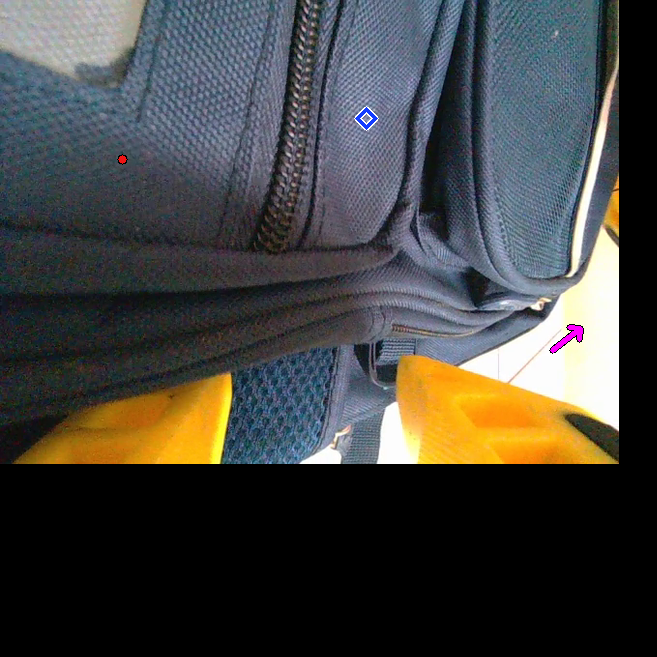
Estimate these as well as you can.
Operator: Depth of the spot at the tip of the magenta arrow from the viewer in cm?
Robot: 56.0
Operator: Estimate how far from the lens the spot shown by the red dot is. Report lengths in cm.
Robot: 6.3
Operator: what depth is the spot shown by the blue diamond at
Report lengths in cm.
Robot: 9.1
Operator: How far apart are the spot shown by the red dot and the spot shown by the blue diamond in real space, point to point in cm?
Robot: 5.5
